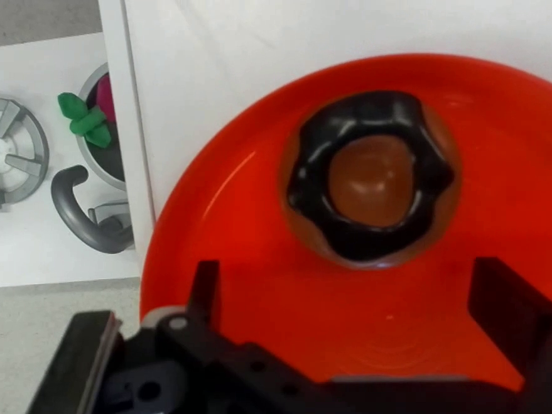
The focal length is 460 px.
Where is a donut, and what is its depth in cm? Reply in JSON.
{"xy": [371, 181], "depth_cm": 14.8}
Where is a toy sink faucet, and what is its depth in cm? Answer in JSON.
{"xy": [80, 216], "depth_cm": 42.9}
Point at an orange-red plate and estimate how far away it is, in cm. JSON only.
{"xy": [541, 207], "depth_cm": 16.3}
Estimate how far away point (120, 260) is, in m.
0.600
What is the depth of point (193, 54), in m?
0.177
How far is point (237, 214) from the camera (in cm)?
17.2
